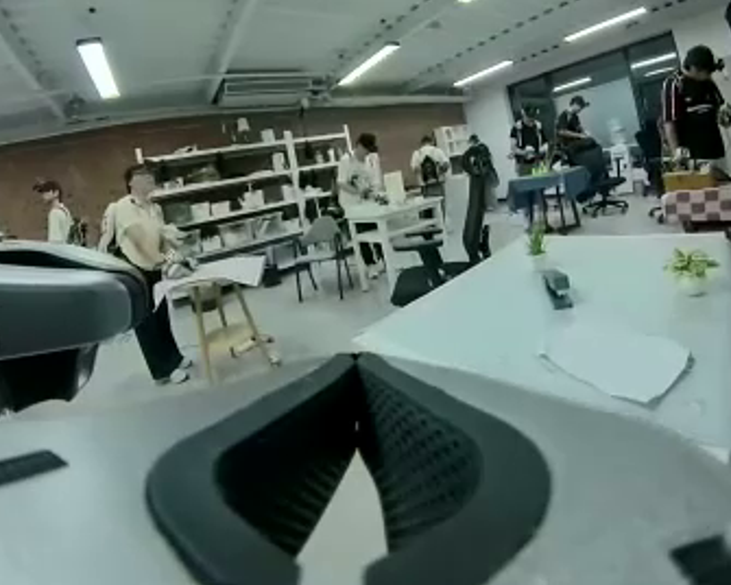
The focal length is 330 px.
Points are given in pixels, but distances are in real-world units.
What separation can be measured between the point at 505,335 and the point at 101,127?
206.23 inches

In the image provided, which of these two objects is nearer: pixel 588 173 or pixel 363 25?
pixel 363 25

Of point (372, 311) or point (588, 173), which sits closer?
point (372, 311)

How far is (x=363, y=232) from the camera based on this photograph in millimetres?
3238

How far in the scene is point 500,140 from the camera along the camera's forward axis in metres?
4.952

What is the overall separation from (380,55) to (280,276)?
3151 millimetres

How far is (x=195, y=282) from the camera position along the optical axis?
5.870 ft

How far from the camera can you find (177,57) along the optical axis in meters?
2.685

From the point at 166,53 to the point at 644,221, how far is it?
19.130 feet

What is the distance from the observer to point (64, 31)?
5.153 ft

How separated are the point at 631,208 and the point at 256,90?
551.2 centimetres

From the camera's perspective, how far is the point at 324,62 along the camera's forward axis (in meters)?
3.789

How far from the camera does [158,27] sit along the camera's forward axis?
2026 mm

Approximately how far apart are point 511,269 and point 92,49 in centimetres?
313.8

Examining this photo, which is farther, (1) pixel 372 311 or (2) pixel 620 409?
(1) pixel 372 311

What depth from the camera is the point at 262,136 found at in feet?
13.290

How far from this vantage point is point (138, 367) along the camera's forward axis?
95.05 inches

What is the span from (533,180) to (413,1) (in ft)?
8.050

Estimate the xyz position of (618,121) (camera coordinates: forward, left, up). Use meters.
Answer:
(4.161, -4.295, 2.525)

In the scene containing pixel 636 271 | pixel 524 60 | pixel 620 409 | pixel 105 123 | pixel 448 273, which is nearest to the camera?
pixel 620 409

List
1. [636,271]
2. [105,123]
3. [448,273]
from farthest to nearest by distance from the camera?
[105,123] > [448,273] > [636,271]

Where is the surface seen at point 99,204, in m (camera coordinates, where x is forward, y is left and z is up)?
(3.569, 3.603, 0.964)

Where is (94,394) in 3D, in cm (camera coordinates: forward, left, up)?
(204.8, 191.7, -86.4)
